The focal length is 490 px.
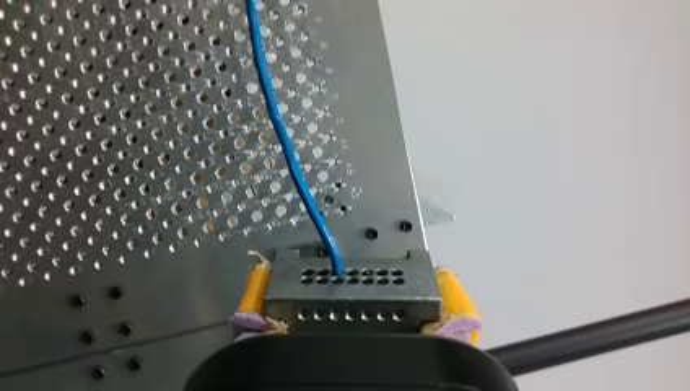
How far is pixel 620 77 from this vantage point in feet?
1.380

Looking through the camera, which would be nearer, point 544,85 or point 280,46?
point 280,46

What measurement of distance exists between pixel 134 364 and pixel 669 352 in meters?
0.480

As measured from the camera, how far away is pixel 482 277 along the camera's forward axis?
438 millimetres

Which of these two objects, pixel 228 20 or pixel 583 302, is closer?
pixel 228 20

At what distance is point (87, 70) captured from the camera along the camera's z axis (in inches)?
15.04

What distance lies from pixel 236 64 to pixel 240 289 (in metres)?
0.180

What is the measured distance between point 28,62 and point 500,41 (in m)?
0.373

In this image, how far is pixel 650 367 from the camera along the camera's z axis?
0.461 meters

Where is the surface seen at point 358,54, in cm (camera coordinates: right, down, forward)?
(0.9, -12.4, 39.3)

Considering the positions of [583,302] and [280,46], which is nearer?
[280,46]

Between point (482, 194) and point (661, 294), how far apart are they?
0.195 meters

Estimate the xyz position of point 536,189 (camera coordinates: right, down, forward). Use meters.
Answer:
(0.163, -0.017, 0.425)

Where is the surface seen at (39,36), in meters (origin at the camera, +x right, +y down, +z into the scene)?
(-0.234, -0.131, 0.374)

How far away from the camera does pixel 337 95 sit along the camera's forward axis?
1.294 ft

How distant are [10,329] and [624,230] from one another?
521 mm

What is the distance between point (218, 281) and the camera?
400 mm

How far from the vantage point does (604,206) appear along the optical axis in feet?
1.415

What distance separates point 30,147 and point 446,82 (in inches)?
13.15

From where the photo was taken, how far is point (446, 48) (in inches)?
15.92

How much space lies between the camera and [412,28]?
0.400m
